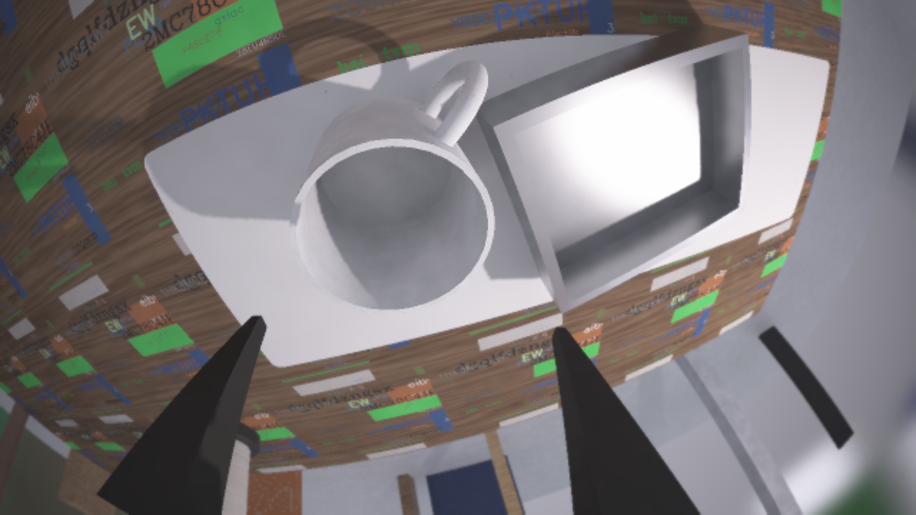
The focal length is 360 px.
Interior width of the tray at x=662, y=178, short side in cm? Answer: 14.3
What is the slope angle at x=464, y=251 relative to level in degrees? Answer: 90
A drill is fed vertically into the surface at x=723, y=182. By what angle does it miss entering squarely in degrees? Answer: 90
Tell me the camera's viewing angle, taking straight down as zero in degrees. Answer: 39
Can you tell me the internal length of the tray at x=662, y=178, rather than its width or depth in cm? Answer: 18.0
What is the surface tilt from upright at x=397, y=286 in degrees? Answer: 0
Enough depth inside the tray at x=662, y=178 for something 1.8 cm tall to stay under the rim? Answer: yes
